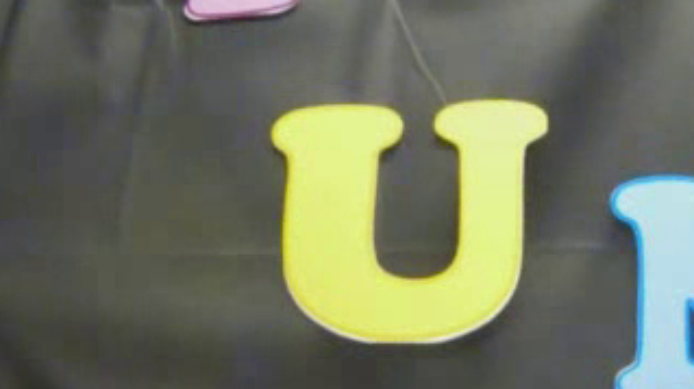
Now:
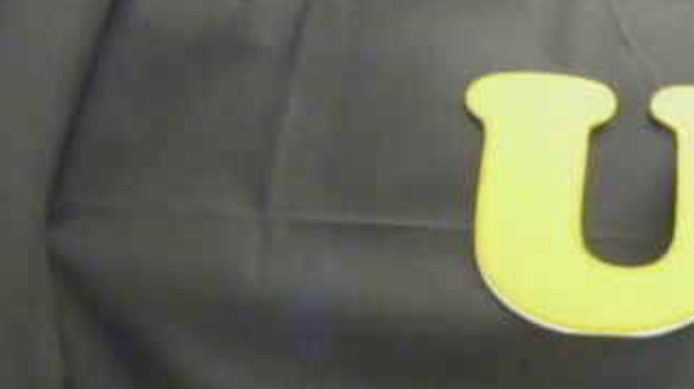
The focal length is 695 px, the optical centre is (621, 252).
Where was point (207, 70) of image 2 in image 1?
[68, 130]
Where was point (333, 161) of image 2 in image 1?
[168, 201]
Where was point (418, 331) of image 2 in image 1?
[250, 348]
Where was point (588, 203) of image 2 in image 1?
[379, 221]
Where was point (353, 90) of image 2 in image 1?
[181, 136]
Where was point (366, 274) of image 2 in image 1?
[198, 299]
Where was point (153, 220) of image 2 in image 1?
[35, 263]
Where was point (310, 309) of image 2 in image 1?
[157, 332]
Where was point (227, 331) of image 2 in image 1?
[96, 354]
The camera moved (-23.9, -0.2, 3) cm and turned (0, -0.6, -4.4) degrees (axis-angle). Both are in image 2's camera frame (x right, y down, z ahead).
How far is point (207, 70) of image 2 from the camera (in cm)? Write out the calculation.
In image 1: (68, 130)
Lens distortion: too large to triangulate
Depth: about 68.5 cm
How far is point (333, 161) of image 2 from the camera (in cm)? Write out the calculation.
In image 1: (168, 201)
Lens distortion: too large to triangulate
Depth: about 72.2 cm
